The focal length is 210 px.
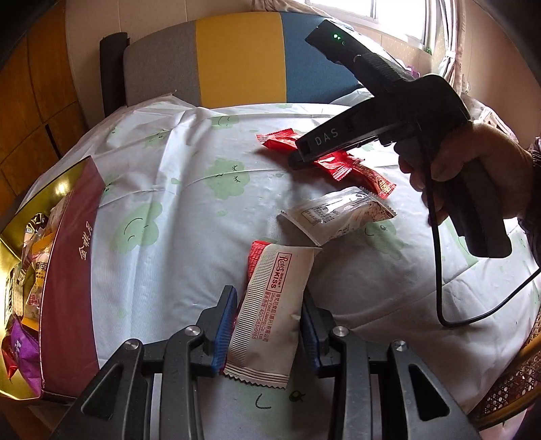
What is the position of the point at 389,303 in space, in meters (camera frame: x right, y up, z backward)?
(0.083, -0.045, -0.117)

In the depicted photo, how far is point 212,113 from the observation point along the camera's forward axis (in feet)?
1.03

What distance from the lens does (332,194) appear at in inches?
6.58

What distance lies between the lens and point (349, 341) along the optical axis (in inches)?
2.49

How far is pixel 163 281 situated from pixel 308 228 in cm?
10.9

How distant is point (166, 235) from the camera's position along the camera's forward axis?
0.16 metres

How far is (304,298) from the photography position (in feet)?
0.33

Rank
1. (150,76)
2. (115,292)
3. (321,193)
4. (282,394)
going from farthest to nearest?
1. (150,76)
2. (321,193)
3. (115,292)
4. (282,394)

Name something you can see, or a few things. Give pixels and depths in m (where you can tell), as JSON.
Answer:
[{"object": "cloud-print tablecloth", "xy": [169, 203], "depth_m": 0.185}, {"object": "dark red printed packet", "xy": [375, 179], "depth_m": 0.181}, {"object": "maroon gift box", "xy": [73, 271]}, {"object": "white-and-clear snack packet", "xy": [338, 213]}]

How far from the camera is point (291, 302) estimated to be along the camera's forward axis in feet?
0.32

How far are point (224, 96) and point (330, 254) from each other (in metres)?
0.88

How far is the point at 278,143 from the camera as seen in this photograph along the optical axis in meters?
0.22

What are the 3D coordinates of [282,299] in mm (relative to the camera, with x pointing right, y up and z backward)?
(8, -31, -99)

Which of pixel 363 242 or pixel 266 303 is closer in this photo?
pixel 266 303

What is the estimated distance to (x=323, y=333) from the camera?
0.233 feet

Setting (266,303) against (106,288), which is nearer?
(266,303)

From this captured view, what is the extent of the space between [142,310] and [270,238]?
10.6cm
